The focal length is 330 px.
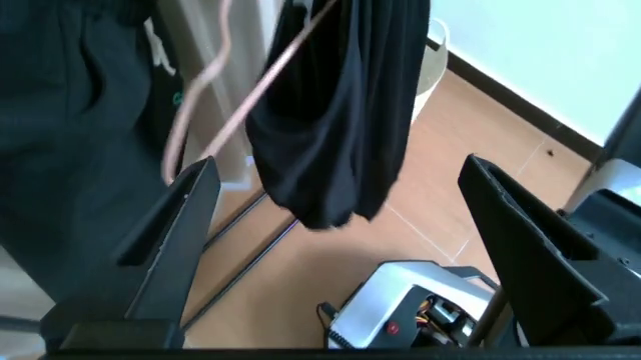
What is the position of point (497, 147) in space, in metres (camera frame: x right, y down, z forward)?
(0.796, -0.144, 1.439)

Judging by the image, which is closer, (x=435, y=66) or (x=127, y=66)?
(x=127, y=66)

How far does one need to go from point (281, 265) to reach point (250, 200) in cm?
28.0

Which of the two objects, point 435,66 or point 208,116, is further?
point 435,66

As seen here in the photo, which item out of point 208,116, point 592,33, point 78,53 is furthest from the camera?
point 592,33

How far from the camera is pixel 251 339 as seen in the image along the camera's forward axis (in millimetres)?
1034

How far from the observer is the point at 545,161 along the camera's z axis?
1414 mm

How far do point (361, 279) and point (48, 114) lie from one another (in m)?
1.054

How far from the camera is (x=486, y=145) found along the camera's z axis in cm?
144.0

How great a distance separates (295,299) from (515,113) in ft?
4.265

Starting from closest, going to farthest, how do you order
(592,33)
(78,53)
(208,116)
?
(78,53) → (208,116) → (592,33)

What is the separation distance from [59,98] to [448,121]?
4.894ft

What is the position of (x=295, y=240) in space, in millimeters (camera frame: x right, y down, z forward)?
(-79, 222, 1196)

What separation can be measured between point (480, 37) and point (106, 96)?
1557 mm

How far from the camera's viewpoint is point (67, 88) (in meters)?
0.246

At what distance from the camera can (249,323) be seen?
1.056m

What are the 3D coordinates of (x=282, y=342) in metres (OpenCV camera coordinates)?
(-0.110, 0.517, 1.030)

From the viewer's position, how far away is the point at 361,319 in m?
0.838

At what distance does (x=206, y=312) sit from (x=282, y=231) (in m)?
0.367

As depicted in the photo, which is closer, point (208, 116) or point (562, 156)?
point (208, 116)

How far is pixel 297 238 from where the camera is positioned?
3.940 ft

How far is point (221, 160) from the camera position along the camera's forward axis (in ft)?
3.644

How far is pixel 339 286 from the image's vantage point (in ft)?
3.707
